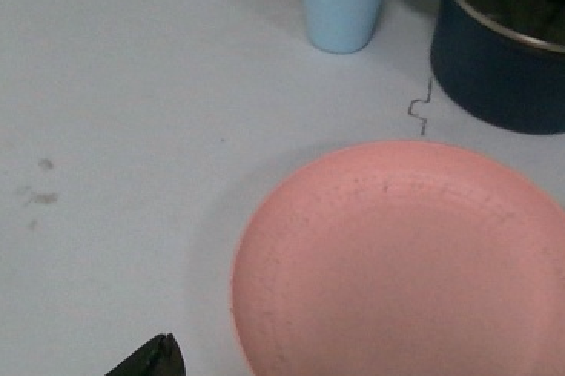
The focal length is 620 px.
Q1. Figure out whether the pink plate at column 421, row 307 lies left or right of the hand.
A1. right

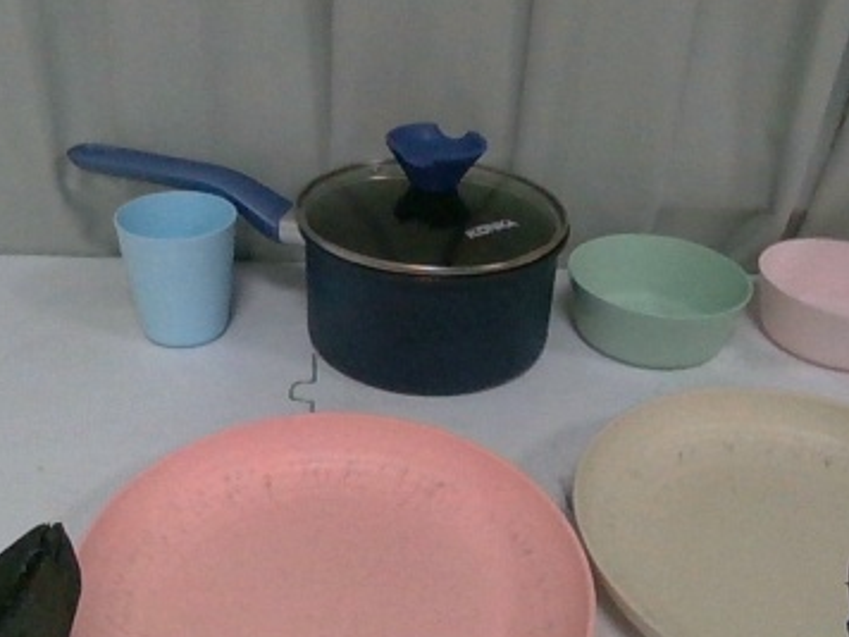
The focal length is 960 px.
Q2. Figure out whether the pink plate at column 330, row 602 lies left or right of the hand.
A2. left

